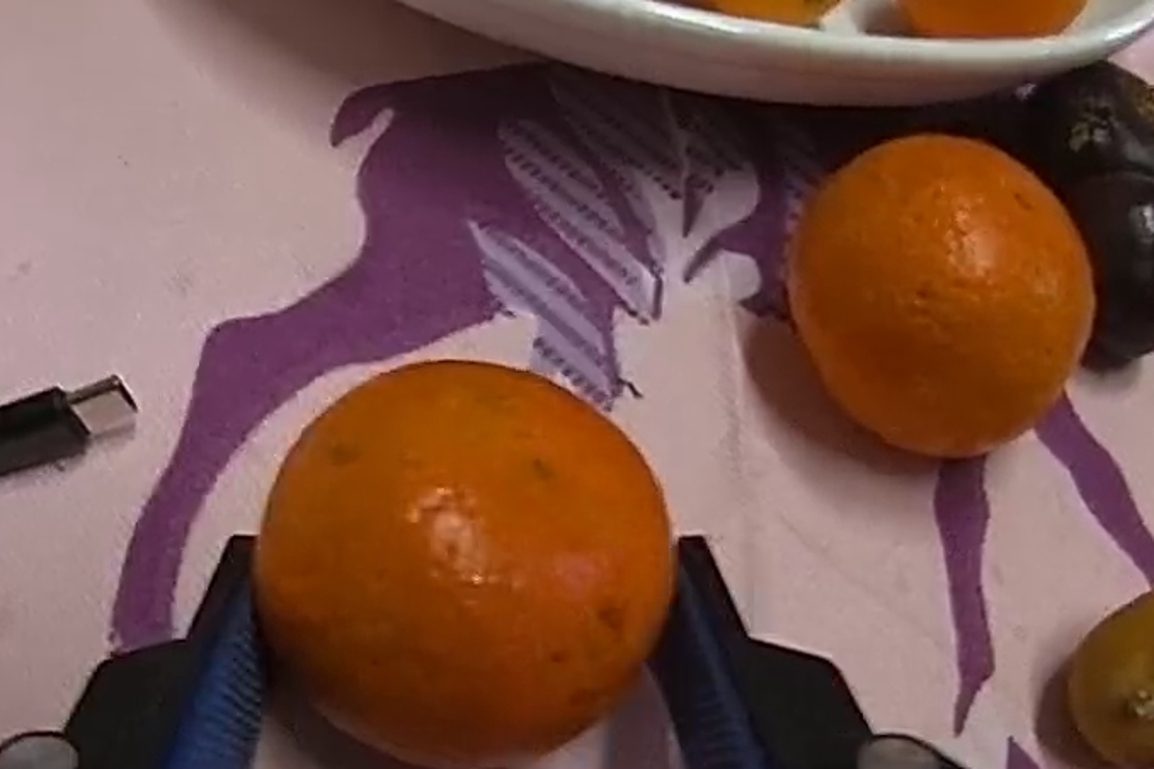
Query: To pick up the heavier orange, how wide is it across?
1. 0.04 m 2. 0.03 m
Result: 1
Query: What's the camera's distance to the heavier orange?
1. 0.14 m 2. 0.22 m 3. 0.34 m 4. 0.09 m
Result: 4
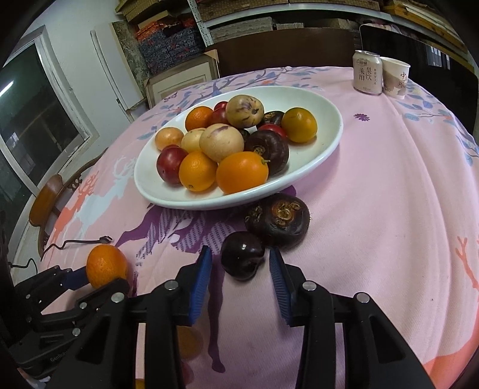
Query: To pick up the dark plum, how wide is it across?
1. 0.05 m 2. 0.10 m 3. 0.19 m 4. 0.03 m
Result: 4
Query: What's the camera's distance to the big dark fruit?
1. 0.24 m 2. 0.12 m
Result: 2
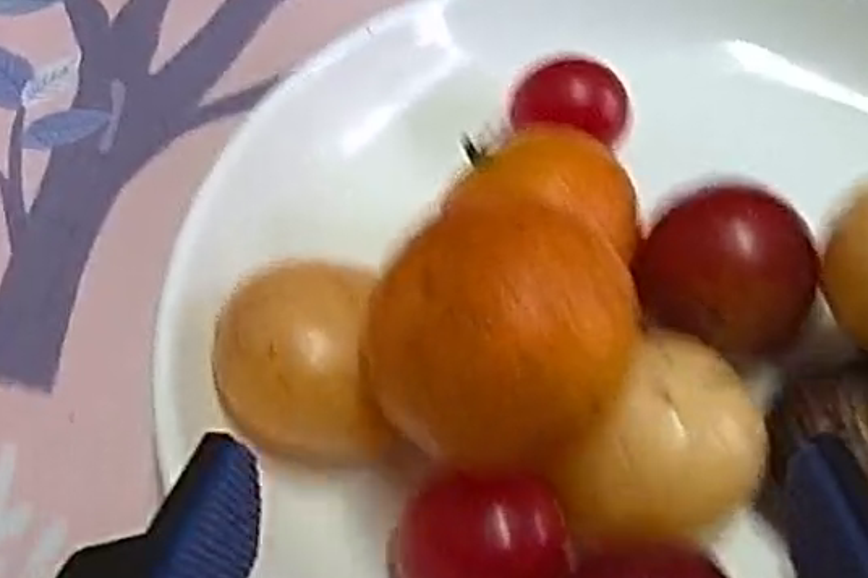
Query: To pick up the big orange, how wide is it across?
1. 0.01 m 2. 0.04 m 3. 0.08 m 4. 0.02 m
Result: 2
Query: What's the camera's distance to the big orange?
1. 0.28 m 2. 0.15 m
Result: 2
